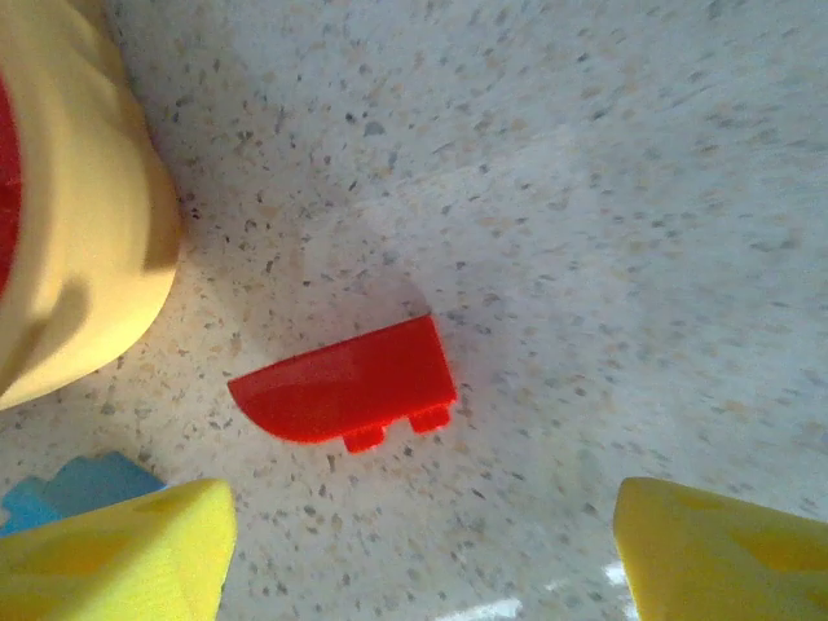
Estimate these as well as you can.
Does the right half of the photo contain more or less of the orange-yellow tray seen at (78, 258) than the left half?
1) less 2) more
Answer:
1)
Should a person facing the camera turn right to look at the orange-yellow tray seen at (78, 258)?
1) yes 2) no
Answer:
1)
